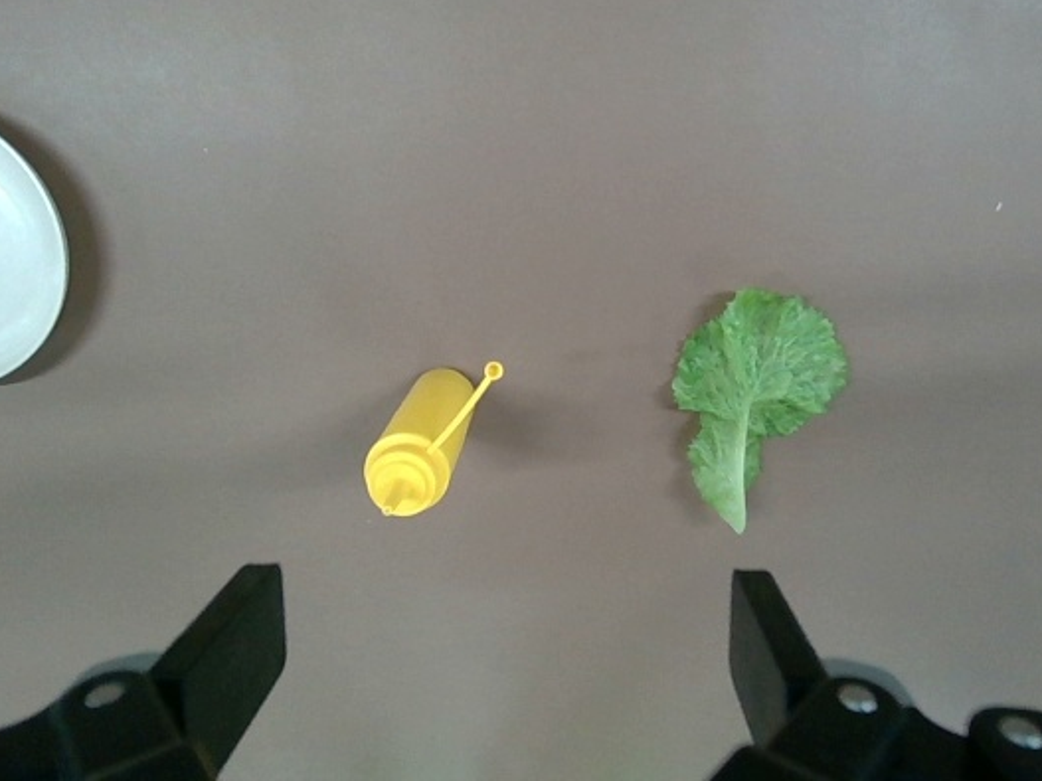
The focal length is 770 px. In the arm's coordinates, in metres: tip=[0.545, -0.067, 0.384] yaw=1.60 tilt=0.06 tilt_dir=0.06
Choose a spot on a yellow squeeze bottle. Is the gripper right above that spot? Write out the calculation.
Yellow squeeze bottle: at (412, 459)
Where the gripper would land: (542, 298)
Gap right in the picture ≈ -0.069 m
Gap up in the picture ≈ -0.063 m
Picture right, in the arm's axes = (cos(yaw), sin(yaw)) = (cos(1.60), sin(1.60)) = (-0.029, 1.000)
Picture up, in the arm's axes = (-sin(yaw), cos(yaw)) = (-1.000, -0.029)
Move = gap right × picture right + gap up × picture up = -0.069 × (-0.029, 1.000) + (-0.063) × (-1.000, -0.029) = (0.065, -0.067) m
Target = tip + move = (0.545, -0.067) + (0.065, -0.067) = (0.610, -0.134) m
Distance to move = √(0.065² + (-0.067)²) = 0.093 m
Lined up (within 0.02 m)? 0.093 ≥ 0.02, so no
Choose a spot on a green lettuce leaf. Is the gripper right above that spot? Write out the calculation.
Green lettuce leaf: at (764, 366)
Where the gripper would land: (542, 298)
Gap right in the picture ≈ 0.156 m
Gap up in the picture ≈ -0.048 m
Picture right, in the arm's axes = (cos(yaw), sin(yaw)) = (cos(1.60), sin(1.60)) = (-0.029, 1.000)
Picture up, in the arm's axes = (-sin(yaw), cos(yaw)) = (-1.000, -0.029)
Move = gap right × picture right + gap up × picture up = 0.156 × (-0.029, 1.000) + (-0.048) × (-1.000, -0.029) = (0.043, 0.157) m
Target = tip + move = (0.545, -0.067) + (0.043, 0.157) = (0.588, 0.090) m
Distance to move = √(0.043² + 0.157²) = 0.163 m
Lined up (within 0.02 m)? 0.163 ≥ 0.02, so no
